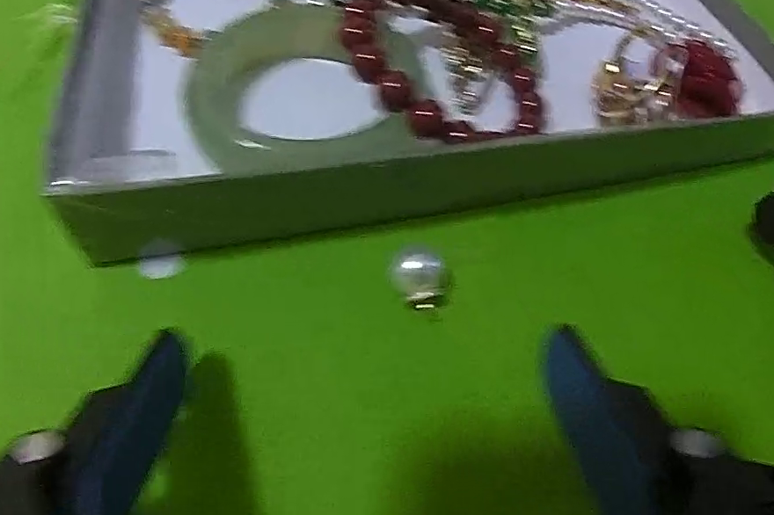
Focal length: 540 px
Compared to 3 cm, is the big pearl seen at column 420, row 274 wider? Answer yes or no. no
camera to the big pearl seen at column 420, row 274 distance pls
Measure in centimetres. Approximately 13.8 cm.
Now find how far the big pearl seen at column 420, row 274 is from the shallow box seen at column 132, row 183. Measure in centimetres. Best guess: 7.5 cm.
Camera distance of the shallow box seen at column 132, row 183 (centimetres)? Maybe 11.9 cm.
